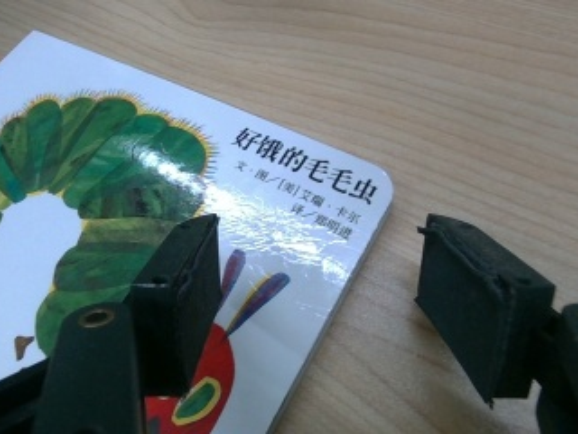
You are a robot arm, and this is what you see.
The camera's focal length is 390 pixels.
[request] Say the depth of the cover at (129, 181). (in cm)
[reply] 13.6
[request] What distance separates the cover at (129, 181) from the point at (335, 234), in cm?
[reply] 7.4
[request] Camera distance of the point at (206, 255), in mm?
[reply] 81
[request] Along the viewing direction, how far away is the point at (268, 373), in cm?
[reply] 10.5
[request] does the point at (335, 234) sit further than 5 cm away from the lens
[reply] yep
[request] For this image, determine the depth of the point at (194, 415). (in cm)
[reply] 10.4
